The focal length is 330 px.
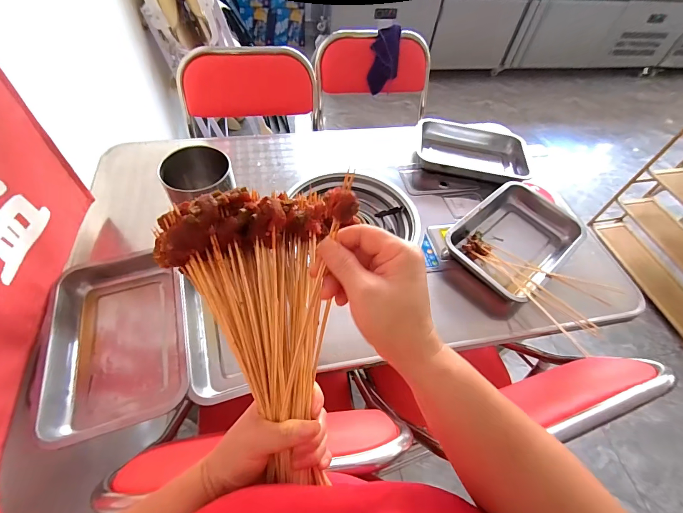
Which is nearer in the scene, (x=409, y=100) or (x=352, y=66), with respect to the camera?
(x=352, y=66)

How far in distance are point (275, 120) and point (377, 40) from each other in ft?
3.800

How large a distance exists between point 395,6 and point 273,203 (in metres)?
2.335

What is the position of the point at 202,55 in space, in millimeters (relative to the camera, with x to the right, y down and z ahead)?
(-393, -568, 940)

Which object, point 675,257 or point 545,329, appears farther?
point 675,257

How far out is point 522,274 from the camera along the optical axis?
2.392ft

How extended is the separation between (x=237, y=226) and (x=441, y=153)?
0.857 meters

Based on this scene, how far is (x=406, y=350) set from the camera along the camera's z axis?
0.229 m

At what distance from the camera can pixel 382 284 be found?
231 millimetres

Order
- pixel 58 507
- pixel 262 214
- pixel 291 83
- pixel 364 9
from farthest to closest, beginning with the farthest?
1. pixel 364 9
2. pixel 291 83
3. pixel 58 507
4. pixel 262 214

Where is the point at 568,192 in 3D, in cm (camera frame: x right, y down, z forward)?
(141.6, -39.7, 207.3)

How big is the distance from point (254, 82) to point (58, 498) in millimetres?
1074

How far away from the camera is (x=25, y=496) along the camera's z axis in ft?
1.834

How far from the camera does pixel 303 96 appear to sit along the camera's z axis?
1065 millimetres

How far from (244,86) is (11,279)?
2.488 feet

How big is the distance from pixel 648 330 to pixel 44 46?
2.353m

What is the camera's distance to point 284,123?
2.114m

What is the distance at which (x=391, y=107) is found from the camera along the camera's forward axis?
2238mm

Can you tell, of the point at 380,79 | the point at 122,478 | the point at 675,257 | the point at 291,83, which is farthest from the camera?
the point at 675,257

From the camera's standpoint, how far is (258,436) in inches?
11.17

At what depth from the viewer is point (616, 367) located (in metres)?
0.590

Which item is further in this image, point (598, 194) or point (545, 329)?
point (598, 194)

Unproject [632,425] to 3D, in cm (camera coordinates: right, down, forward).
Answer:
(106.4, 61.6, 121.7)
